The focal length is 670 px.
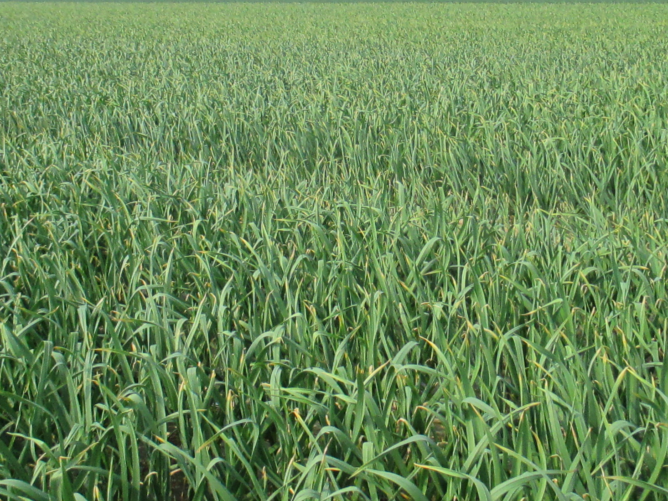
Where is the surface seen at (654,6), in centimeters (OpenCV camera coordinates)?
(994, -756, 1983)

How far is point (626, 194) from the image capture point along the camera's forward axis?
342cm

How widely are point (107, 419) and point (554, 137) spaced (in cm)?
308

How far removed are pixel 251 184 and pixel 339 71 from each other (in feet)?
13.0

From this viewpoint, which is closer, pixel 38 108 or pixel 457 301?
pixel 457 301

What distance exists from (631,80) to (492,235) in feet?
13.5

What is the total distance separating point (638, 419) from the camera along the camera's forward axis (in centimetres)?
148

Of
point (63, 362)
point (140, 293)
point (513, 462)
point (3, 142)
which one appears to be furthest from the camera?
point (3, 142)

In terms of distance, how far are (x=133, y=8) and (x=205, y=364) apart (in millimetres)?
26367

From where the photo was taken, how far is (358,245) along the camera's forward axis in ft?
7.83

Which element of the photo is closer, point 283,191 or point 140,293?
point 140,293

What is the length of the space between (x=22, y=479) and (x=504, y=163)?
10.0 feet

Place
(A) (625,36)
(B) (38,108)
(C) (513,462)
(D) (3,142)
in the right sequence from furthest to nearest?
1. (A) (625,36)
2. (B) (38,108)
3. (D) (3,142)
4. (C) (513,462)

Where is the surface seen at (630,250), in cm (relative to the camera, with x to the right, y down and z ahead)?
(103, 0, 228)

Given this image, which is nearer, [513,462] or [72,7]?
[513,462]

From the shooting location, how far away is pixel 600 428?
1376 mm

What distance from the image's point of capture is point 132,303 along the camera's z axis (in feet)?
7.22

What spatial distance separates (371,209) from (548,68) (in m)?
5.31

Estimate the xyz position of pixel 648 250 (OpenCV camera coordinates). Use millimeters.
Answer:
(1136, -1, 2360)

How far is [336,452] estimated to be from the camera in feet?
5.29

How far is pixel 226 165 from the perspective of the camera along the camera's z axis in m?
4.67

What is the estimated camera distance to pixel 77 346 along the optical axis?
1818 millimetres

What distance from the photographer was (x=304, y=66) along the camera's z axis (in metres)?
7.64
